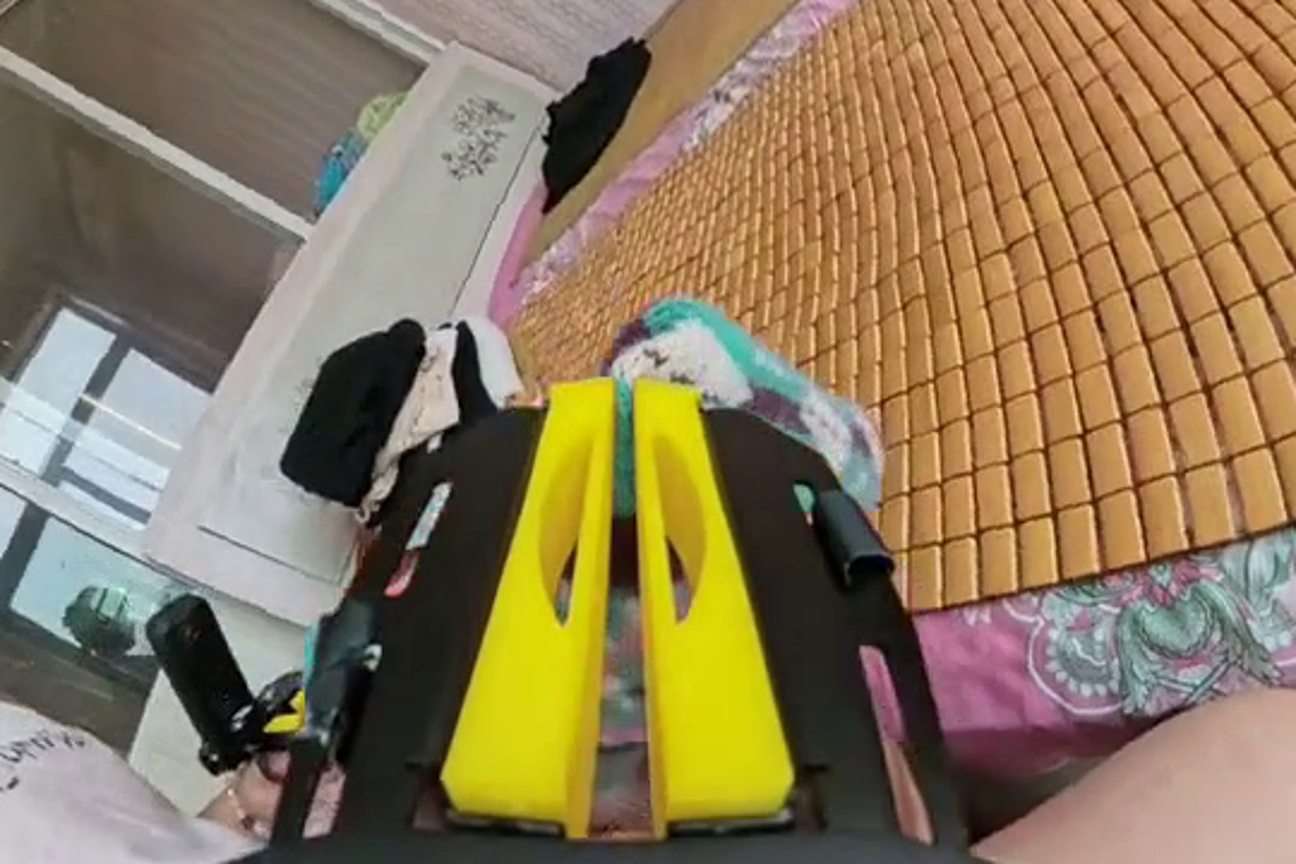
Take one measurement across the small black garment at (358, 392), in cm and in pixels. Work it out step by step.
True size ≈ 29.3 cm
Opposite edges: (315, 493), (386, 328)
Size in pixels = √((386 - 315)² + (493 - 328)²) = 180 px
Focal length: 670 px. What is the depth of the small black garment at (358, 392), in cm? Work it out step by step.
Distance from the camera = focal length · true size / size in pixels = 670 · 29.3 / 180 = 109.1 cm
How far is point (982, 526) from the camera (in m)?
0.356
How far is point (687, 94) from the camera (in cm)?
130.9
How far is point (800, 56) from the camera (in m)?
0.896
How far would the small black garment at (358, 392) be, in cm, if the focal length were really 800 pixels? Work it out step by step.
Distance from the camera = focal length · true size / size in pixels = 800 · 29.3 / 180 = 130.2 cm
